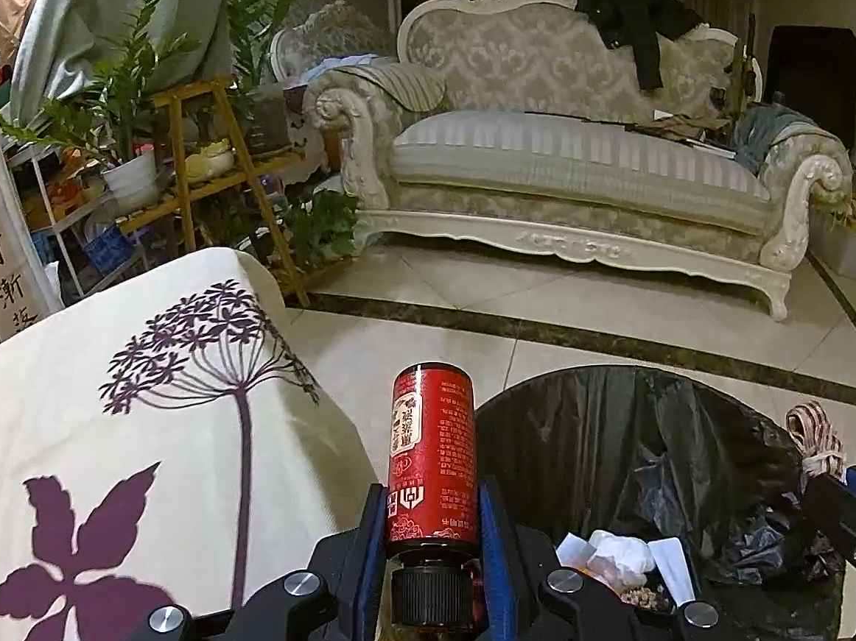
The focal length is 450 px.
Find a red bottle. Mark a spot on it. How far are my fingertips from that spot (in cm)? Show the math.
Where the fingertips would meet: pixel (430, 503), depth ≈ 13.1 cm
Red bottle: pixel (432, 527), depth ≈ 10.0 cm
Ahead = object depth - fingertip depth = 10.0 - 13.1 = -3.1 cm
Right of the fingertips ≈ 0.0 cm
Down from the fingertips ≈ -0.3 cm
Distance = √(ahead² + right² + down²) = √((-3.1)² + 0.0² + (-0.3)²) = 3.1 cm
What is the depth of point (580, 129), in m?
1.229
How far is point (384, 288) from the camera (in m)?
1.448
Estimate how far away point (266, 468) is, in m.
0.172
